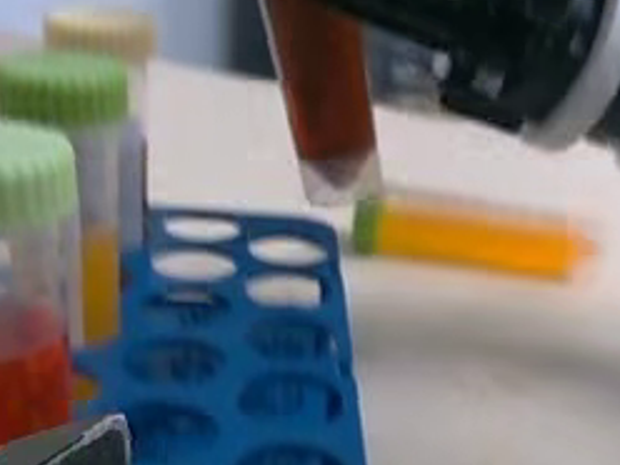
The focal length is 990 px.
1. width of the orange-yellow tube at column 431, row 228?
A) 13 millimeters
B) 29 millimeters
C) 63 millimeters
B
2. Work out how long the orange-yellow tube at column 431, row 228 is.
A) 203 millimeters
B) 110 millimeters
B
